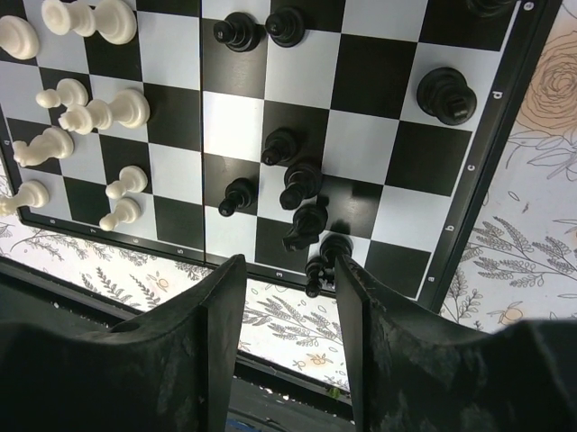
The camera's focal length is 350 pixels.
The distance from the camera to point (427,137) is 15.8 cm.
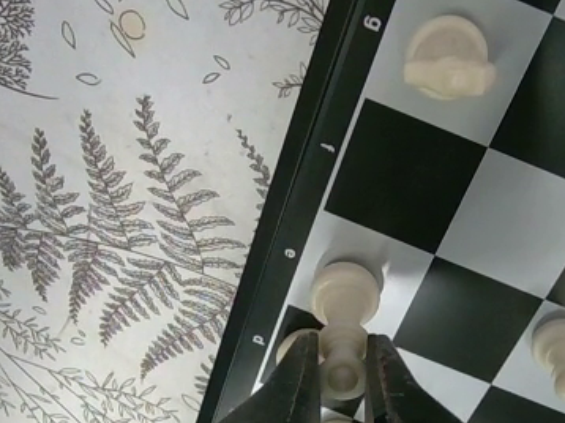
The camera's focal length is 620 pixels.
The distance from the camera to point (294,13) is 16.2 cm.
